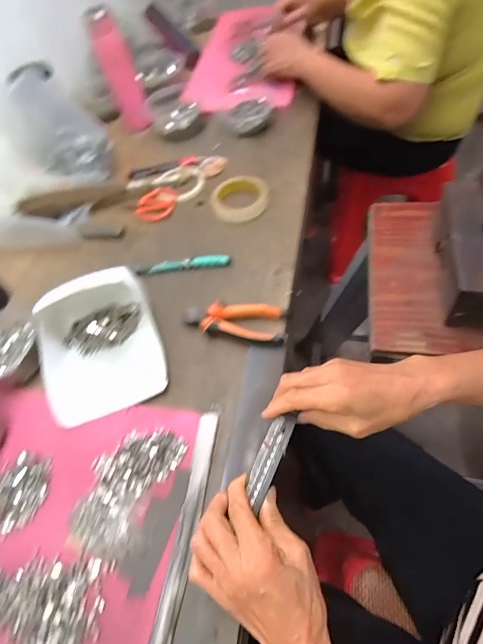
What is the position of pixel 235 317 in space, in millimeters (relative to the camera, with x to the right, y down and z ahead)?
(-9, -6, 512)

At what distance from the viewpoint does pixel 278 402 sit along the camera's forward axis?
34.6cm

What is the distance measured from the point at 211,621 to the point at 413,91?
88.0cm

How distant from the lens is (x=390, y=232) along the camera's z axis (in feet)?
2.04

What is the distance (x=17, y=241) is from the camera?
0.67 metres

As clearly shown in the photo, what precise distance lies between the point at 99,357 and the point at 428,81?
773 mm

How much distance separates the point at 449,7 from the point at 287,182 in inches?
15.75

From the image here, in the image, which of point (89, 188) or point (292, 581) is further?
point (89, 188)

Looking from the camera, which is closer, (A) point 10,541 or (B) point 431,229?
(A) point 10,541

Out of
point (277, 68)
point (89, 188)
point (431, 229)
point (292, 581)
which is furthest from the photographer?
point (277, 68)

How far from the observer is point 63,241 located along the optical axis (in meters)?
0.67

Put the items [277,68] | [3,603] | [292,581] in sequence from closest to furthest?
1. [292,581]
2. [3,603]
3. [277,68]

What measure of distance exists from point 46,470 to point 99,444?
6.4 centimetres

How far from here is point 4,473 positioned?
44.1cm

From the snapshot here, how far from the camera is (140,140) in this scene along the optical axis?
2.663 feet

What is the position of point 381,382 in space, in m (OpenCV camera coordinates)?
(0.122, 0.053, 0.322)

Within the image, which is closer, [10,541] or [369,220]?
[10,541]

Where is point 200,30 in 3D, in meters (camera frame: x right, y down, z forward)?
(-0.121, -0.861, 1.090)

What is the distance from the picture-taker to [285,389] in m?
0.35

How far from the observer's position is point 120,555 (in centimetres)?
37.8

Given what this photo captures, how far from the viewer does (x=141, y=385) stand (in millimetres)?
478

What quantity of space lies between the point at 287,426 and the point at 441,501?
0.34 metres

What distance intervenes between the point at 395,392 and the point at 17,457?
0.44 metres
